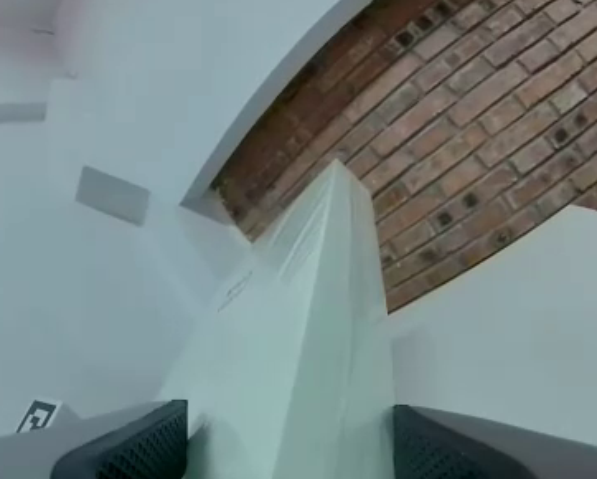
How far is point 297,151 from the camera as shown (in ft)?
2.29

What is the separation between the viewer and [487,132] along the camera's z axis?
1.608 ft

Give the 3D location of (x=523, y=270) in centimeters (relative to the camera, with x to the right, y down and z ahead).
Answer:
(46.1, 4.5, 41.1)

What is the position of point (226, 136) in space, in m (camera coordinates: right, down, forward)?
(-0.182, -0.270, 0.622)

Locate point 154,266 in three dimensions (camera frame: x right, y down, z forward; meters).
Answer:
(-0.446, 0.074, 0.703)

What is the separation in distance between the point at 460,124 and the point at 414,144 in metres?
0.12

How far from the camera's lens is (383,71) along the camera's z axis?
56.0 cm

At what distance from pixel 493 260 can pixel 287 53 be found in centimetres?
66.4

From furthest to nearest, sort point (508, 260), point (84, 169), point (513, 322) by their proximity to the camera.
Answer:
point (84, 169) > point (508, 260) > point (513, 322)

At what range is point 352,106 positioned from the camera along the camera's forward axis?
611 millimetres

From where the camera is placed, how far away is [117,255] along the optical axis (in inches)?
25.34

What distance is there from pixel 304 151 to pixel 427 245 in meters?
0.41

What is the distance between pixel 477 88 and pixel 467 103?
4.5 cm

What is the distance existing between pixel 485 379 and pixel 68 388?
83.1 cm

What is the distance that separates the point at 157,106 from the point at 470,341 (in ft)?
3.22

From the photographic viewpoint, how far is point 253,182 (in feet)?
2.55

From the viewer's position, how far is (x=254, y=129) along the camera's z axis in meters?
0.73

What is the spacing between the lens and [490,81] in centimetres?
46.0

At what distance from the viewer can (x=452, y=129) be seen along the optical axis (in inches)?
20.67

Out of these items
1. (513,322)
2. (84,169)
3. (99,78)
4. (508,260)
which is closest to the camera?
(513,322)

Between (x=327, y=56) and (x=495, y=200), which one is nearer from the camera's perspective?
(x=495, y=200)

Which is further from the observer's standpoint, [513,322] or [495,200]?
[495,200]

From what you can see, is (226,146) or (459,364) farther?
(226,146)
